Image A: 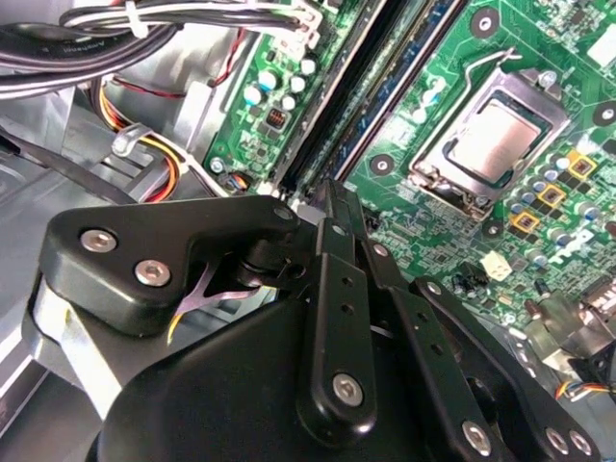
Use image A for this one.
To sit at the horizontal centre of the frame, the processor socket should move left.
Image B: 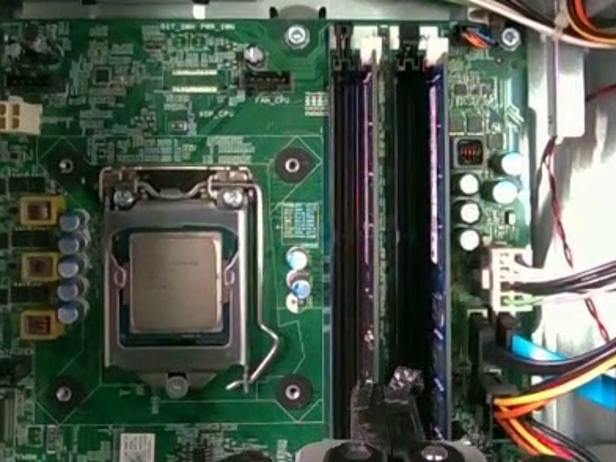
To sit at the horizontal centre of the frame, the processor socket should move right.
